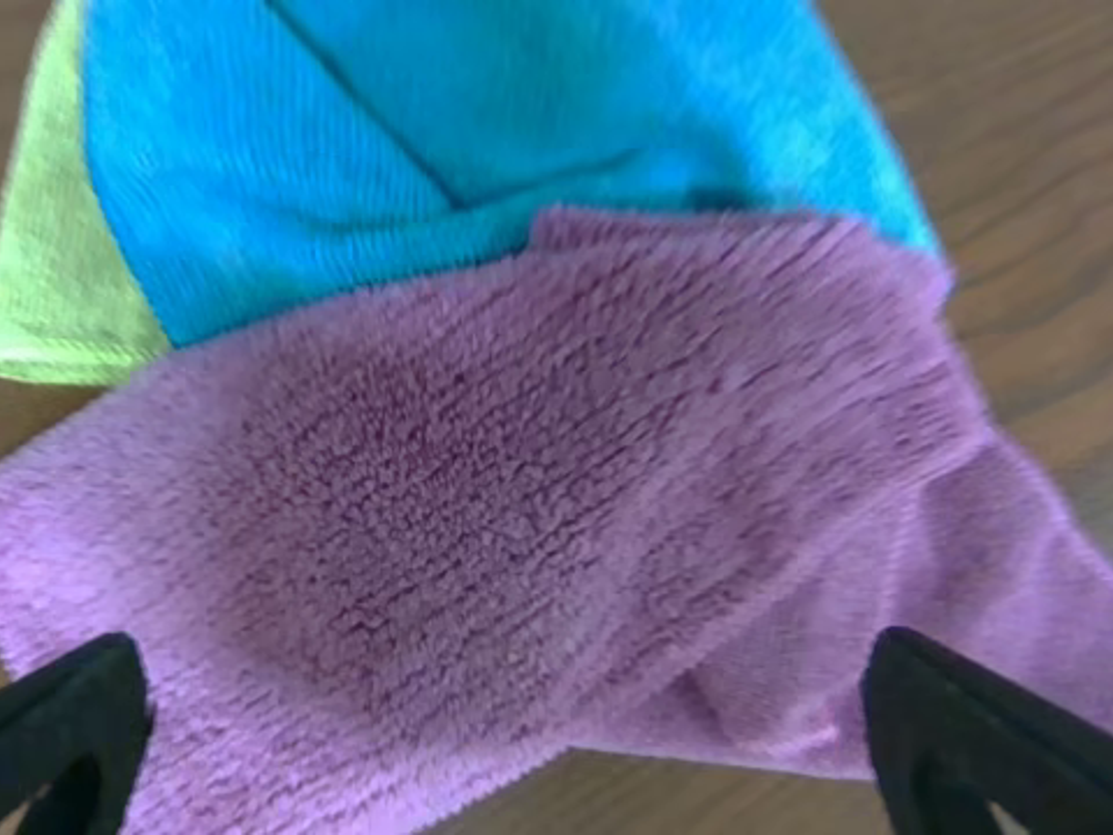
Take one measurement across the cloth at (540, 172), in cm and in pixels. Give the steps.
Physical size ≈ 17.4 cm
Edges: (91, 172), (903, 172)
Size in the image = 903 - 91 = 812 px
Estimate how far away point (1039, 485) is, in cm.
19.0
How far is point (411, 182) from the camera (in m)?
0.143
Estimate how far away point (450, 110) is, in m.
0.142
